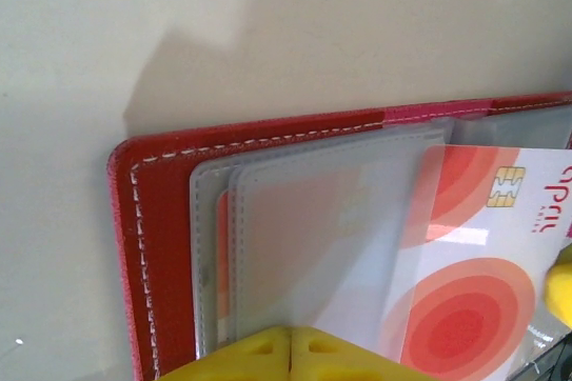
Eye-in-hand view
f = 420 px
gripper-frame offset to the red card holder seen at [151, 167] = left by 0.022 meters, up by 0.048 meters, back by 0.009 meters
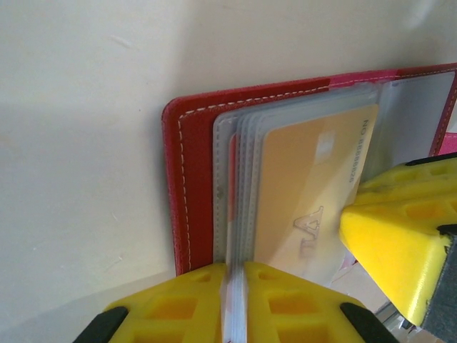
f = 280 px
gripper-frame offset to the red card holder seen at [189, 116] = left by 0.011 meters, up by 0.055 meters, back by 0.004 meters
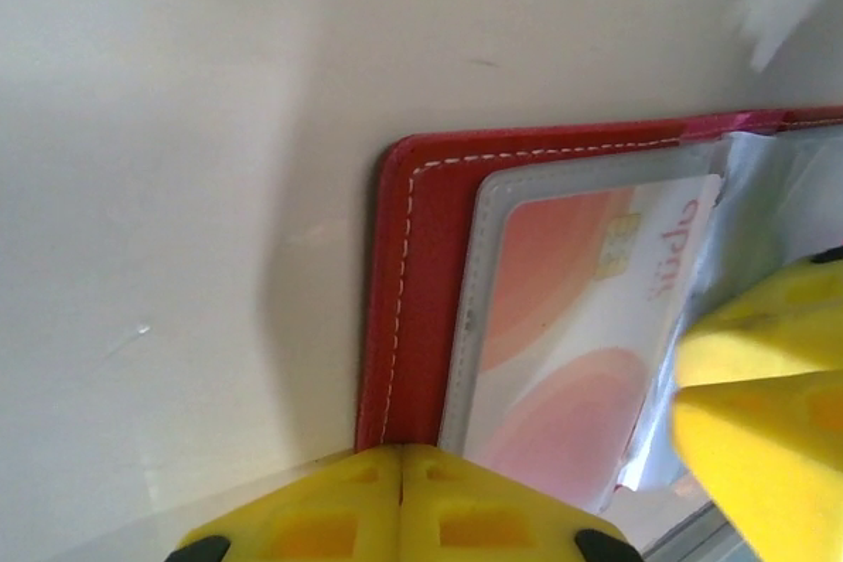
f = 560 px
gripper-frame offset to the red cover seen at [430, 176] = right by 0.003 meters, up by 0.052 meters, back by 0.002 meters
